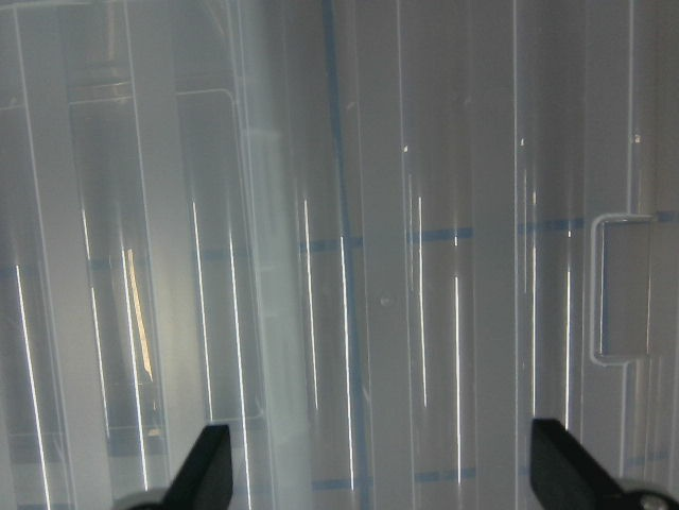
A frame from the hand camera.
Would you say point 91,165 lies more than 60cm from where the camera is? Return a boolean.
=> false
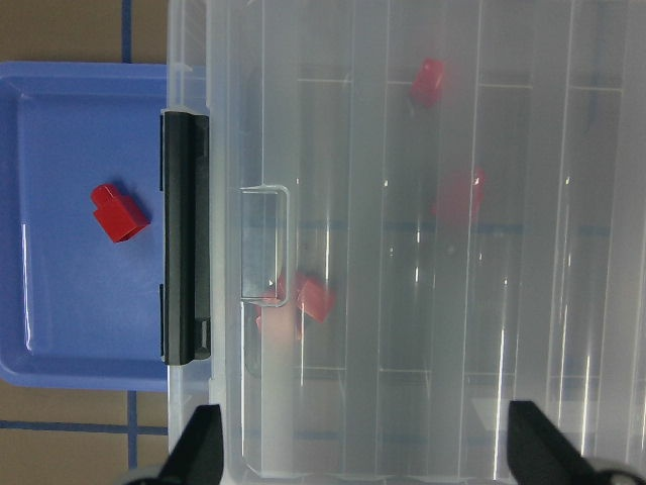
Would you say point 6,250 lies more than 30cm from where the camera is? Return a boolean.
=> true
